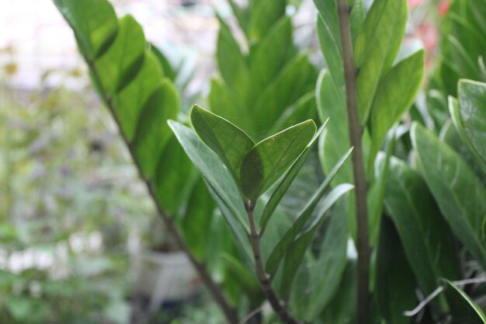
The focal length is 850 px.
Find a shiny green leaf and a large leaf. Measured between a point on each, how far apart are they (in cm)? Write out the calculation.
Shiny green leaf: at (394, 99), depth ≈ 45.7 cm
Large leaf: at (420, 227), depth ≈ 49.6 cm
Gap across the image ≈ 7.5 cm
Depth gap = 49.6 - 45.7 = 3.9 cm
Distance = sqrt(gap across the image^2 + depth gap^2) = sqrt(7.5^2 + 3.9^2) = 8.5 cm
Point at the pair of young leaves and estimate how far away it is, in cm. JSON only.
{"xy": [252, 154], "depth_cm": 37.8}
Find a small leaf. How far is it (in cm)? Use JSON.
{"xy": [300, 220], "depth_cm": 41.5}
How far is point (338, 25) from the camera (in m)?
0.424
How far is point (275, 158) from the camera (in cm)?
37.9
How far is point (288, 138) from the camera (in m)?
0.368
